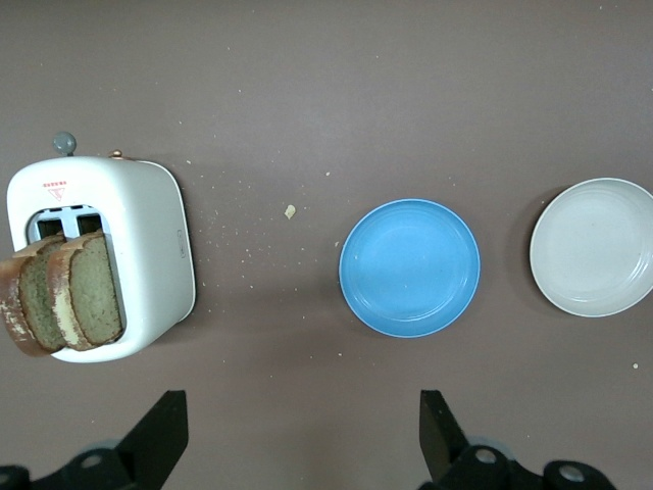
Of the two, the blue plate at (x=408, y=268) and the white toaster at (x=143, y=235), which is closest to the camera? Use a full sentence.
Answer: Between the blue plate at (x=408, y=268) and the white toaster at (x=143, y=235), the one that comes first in depth is the white toaster.
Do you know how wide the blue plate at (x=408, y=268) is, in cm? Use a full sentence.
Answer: Measured across, the blue plate at (x=408, y=268) comes to 19.7 centimeters.
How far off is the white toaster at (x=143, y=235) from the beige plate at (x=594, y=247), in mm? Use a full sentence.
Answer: The distance separating the beige plate at (x=594, y=247) and the white toaster at (x=143, y=235) is roughly 602 millimeters.
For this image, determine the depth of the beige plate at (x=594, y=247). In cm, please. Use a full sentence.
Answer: Measured from the camera, the beige plate at (x=594, y=247) is 56.7 centimeters away.
